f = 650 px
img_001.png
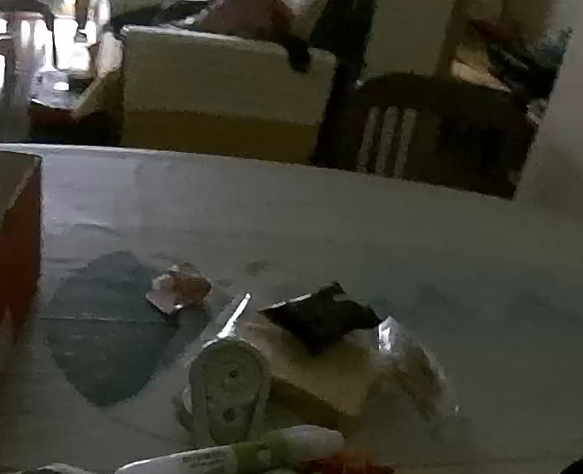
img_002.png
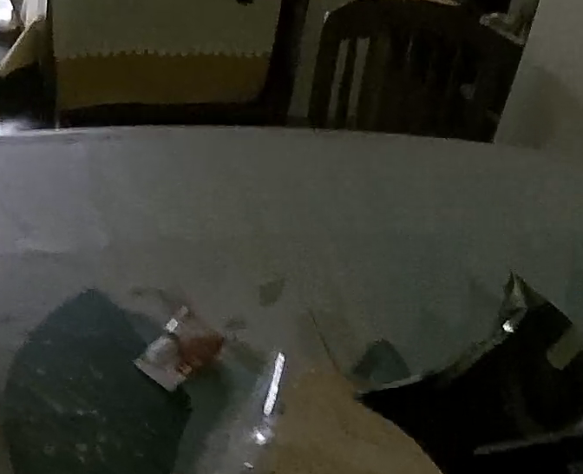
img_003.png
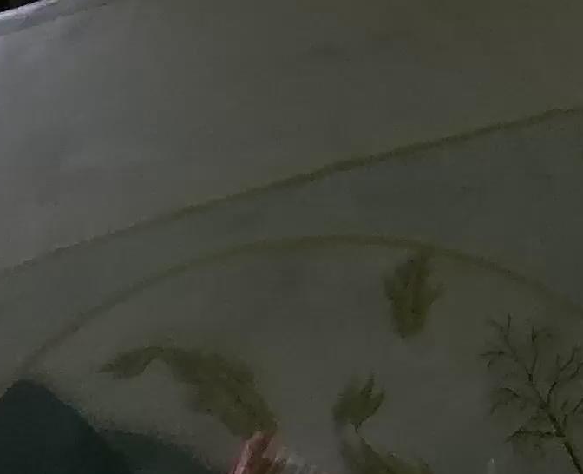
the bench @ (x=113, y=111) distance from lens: 25.5 cm
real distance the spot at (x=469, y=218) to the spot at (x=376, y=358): 7.0 cm
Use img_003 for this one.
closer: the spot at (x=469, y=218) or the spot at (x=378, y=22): the spot at (x=469, y=218)
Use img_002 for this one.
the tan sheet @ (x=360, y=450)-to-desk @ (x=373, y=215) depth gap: 23.1 cm
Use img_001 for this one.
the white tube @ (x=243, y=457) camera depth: 36.0 cm
